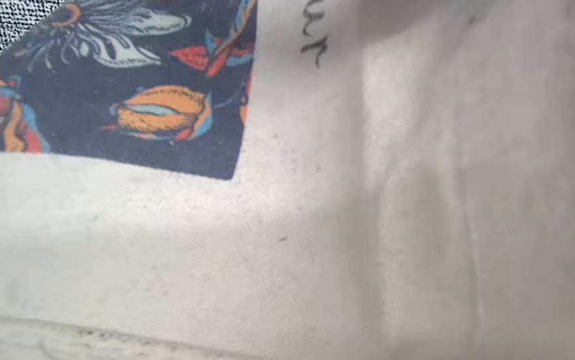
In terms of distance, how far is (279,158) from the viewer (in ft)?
0.402

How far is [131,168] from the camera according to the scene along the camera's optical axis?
13.2 centimetres

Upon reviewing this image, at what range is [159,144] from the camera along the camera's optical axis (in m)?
0.136

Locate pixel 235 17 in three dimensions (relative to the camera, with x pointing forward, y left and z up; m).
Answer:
(0.150, 0.014, 0.045)

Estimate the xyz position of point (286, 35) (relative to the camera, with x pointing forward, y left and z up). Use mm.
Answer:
(137, -1, 38)

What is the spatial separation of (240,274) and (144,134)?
0.054 metres

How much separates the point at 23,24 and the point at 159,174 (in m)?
0.414

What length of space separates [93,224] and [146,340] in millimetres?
37

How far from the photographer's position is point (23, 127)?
0.468 ft

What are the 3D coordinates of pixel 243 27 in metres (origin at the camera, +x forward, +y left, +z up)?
(0.148, 0.012, 0.042)

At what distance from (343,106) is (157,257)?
5.8cm

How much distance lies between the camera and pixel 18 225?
0.127 m

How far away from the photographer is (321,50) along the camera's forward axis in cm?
12.6

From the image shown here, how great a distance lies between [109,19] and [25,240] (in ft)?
0.262

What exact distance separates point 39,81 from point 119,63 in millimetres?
24

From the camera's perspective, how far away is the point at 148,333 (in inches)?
4.00

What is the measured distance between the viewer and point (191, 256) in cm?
11.3

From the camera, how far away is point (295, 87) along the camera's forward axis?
130 mm
